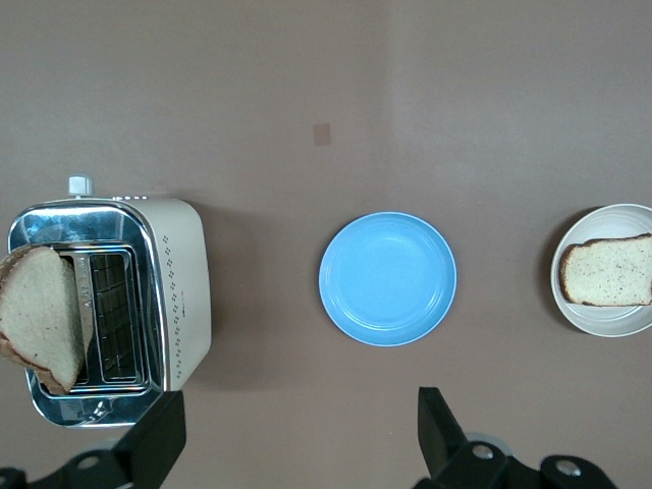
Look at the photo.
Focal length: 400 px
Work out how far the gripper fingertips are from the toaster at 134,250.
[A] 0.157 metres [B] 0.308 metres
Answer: B
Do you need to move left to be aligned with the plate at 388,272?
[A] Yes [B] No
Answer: B
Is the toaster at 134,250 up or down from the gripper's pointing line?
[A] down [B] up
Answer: B
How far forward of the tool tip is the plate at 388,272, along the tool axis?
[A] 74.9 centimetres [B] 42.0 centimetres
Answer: B
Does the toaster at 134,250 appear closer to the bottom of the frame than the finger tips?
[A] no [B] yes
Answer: A
